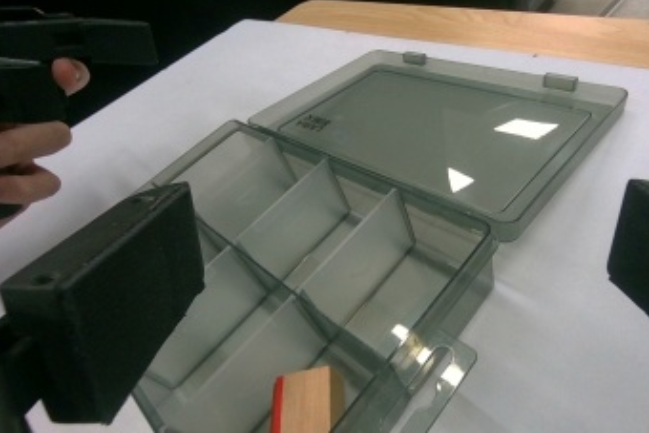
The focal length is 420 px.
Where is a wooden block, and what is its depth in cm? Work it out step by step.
Location: (306, 397)
Endpoints: (273, 399), (342, 399)
Size in the image = 342 - 273 = 69 px
Real size ~ 2.6 cm
Distance from the camera = focal length * real size / size in the image = 420 * 2.6 / 69 = 15.8 cm
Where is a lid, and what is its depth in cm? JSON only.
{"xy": [476, 132], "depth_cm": 26.1}
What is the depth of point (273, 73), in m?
0.404
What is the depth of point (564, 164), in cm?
20.4
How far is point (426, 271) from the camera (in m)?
0.201
